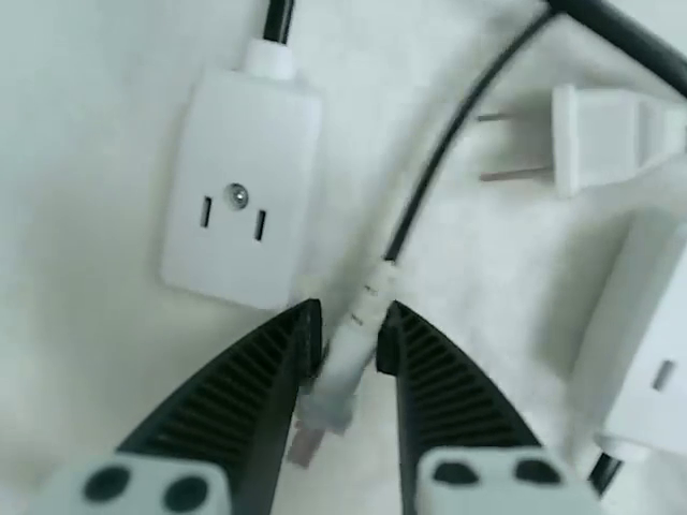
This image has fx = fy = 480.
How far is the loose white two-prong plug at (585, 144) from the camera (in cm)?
10.1
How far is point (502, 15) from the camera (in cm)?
10.5
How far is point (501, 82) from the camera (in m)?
0.109
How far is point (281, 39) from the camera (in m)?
0.110
